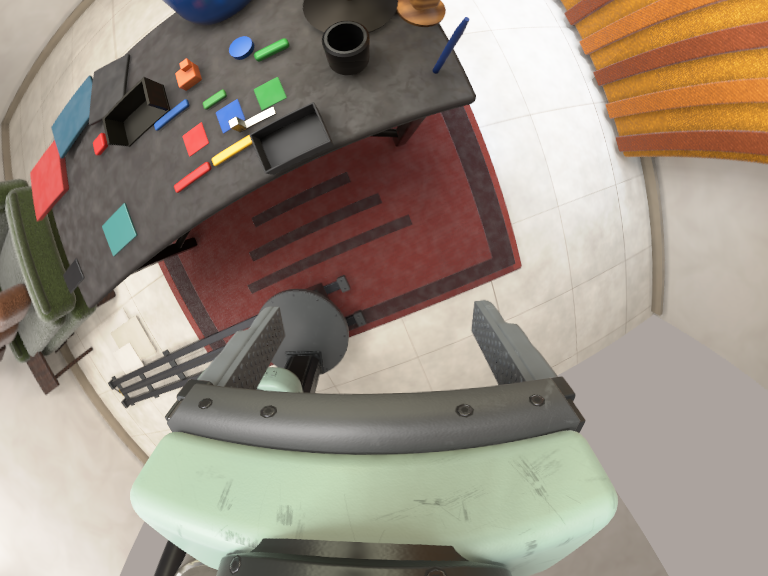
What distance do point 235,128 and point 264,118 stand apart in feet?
0.213

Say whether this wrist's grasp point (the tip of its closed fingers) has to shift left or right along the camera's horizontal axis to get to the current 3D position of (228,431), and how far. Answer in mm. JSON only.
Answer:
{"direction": "left", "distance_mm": 35}

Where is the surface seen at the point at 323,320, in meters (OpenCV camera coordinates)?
(-0.250, 0.134, 1.171)

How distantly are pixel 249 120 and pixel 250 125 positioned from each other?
0.012m

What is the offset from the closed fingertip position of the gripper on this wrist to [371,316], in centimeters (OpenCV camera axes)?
(-5.7, 12.2, 125.3)

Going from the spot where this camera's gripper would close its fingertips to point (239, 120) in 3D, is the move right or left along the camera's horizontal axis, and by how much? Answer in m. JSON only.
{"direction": "left", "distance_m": 0.285}

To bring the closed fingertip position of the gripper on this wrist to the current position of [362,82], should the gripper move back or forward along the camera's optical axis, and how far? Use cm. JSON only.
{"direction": "forward", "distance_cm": 32.5}

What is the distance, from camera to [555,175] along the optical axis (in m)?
1.242

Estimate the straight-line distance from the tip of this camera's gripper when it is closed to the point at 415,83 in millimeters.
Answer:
555

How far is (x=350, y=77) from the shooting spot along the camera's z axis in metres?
0.483

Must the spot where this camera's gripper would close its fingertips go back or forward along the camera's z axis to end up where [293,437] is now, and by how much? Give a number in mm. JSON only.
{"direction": "back", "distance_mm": 104}

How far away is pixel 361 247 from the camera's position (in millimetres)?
1295

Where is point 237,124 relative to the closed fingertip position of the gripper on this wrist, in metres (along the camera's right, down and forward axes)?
(-0.284, -0.340, 0.292)

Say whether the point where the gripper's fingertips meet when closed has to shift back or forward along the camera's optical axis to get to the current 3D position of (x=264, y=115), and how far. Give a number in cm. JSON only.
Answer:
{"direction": "forward", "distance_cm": 32.9}

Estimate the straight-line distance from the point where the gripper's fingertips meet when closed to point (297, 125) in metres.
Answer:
0.519

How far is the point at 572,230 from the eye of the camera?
4.396 ft

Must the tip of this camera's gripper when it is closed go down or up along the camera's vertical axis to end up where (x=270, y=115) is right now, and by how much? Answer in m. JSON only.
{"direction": "up", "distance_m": 0.375}

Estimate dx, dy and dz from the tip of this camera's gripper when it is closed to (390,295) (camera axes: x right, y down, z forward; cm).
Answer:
(3.5, 1.8, 121.3)

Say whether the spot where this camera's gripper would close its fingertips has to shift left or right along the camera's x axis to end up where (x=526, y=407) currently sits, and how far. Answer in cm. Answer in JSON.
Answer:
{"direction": "right", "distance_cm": 4.1}
